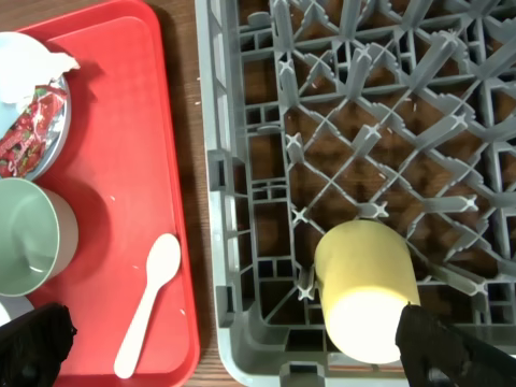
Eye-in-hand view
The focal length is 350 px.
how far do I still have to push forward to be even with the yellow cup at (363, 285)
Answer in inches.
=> 3.9 in.
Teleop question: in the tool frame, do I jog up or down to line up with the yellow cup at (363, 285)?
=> Down.
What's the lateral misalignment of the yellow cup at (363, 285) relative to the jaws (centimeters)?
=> 8.0 cm to the right.
